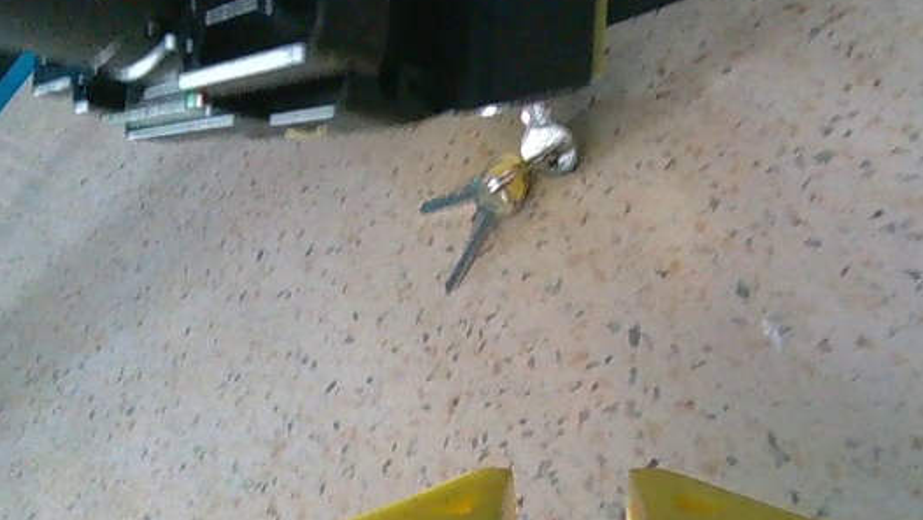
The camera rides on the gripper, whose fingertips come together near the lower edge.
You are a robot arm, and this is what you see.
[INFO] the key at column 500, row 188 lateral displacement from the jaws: 1.9 cm to the left.
